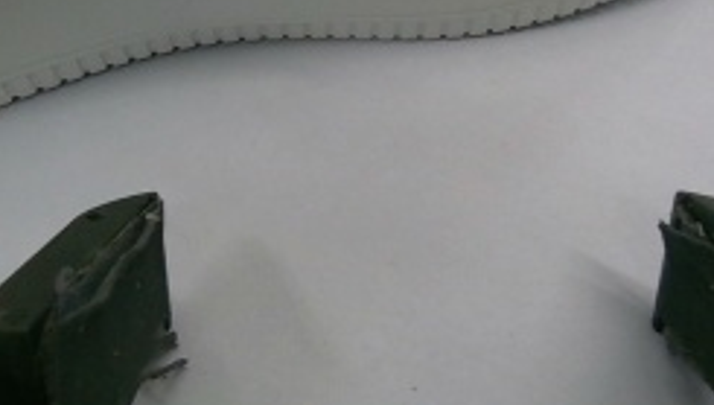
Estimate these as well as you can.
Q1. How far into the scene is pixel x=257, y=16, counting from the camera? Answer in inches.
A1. 5.3 in

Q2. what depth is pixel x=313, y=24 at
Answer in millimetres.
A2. 138 mm

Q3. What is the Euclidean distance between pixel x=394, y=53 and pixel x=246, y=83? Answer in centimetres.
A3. 3.4 cm

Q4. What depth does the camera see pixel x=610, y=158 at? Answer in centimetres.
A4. 12.4 cm

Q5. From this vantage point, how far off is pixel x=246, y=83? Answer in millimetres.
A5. 138 mm

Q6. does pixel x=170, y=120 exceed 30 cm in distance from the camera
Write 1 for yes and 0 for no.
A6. 0

